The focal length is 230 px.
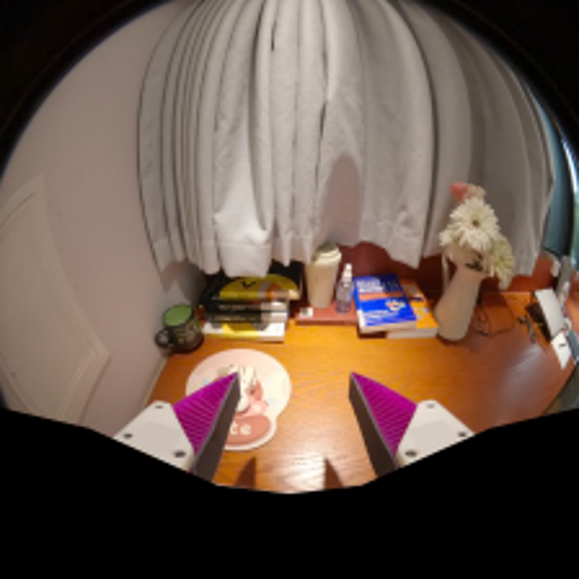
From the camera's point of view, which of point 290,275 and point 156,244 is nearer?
point 156,244

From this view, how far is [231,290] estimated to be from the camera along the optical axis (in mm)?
574

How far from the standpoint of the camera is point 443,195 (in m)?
0.404

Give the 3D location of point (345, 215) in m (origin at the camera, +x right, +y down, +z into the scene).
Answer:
(0.125, -0.166, 0.487)

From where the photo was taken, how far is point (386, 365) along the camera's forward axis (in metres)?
0.459

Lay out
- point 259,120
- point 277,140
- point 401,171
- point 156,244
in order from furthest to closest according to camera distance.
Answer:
point 156,244 → point 401,171 → point 277,140 → point 259,120

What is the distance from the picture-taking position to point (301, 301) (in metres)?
0.628

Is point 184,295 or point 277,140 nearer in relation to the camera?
point 277,140

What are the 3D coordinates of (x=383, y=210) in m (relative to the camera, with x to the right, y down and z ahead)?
(0.235, -0.196, 0.510)

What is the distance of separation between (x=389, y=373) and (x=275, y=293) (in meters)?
0.329

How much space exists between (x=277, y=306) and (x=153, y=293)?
0.304m

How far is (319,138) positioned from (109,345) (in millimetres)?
547

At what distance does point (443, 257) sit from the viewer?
51.3 centimetres

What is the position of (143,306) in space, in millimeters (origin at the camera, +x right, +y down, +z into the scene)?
(-326, 39, 426)

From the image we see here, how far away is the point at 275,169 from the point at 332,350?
0.404m

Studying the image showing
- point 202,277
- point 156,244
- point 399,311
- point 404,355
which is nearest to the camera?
point 156,244

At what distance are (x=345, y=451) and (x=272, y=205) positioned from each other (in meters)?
0.458

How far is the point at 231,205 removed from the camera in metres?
0.388

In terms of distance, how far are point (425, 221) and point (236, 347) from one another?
52.1 cm

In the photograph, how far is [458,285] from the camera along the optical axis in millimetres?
439

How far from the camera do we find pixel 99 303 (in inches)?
11.62

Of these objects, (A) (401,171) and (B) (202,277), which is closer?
(A) (401,171)

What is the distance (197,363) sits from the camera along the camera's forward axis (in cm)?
49.1
